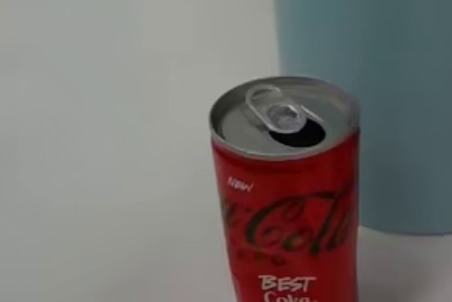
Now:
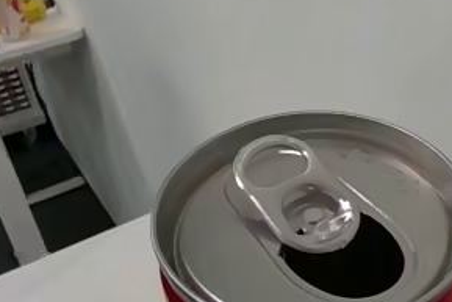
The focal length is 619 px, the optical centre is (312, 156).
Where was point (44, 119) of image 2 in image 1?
out of view
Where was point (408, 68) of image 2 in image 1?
out of view
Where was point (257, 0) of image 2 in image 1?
out of view
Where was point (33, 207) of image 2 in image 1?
out of view
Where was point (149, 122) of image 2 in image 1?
out of view
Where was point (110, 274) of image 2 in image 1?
out of view
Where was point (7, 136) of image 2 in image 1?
out of view
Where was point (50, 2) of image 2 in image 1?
out of view
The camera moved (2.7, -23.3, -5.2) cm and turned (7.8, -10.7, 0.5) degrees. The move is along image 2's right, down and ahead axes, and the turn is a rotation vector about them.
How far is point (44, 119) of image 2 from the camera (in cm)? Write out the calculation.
Match in image 1: out of view, so can't triangulate
Estimated depth ≈ 328.7 cm
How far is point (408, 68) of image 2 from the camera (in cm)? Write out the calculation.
Match in image 1: out of view, so can't triangulate
Estimated depth ≈ 44.2 cm
